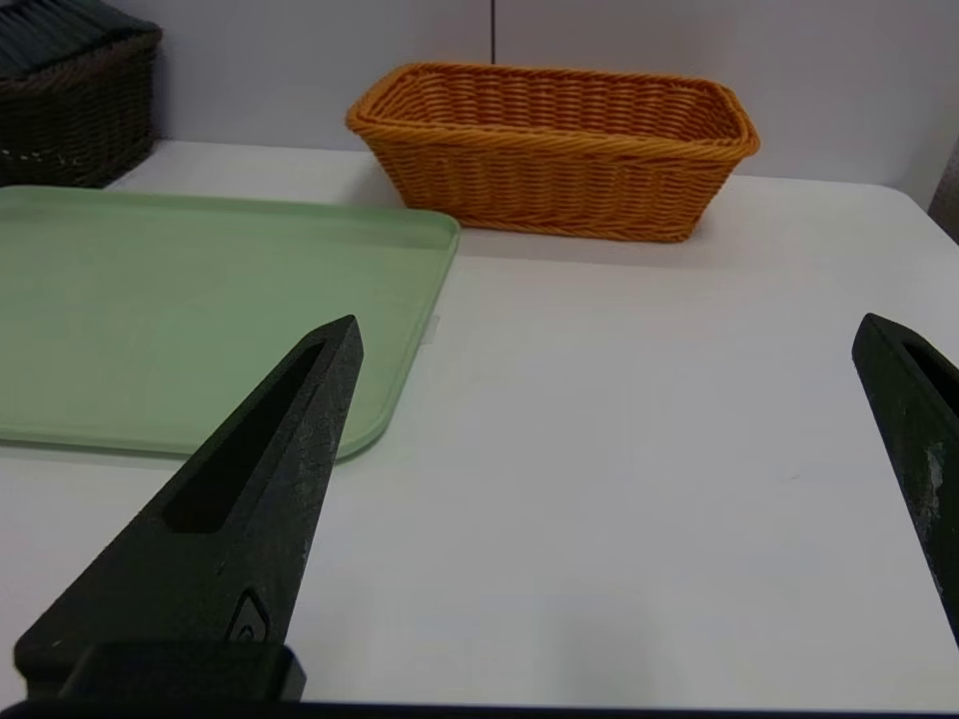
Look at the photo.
Q1. Longest visible extent of the orange basket?
A1. 25.8 cm

Q2. Estimate depth: the orange basket.
A2. 43.1 cm

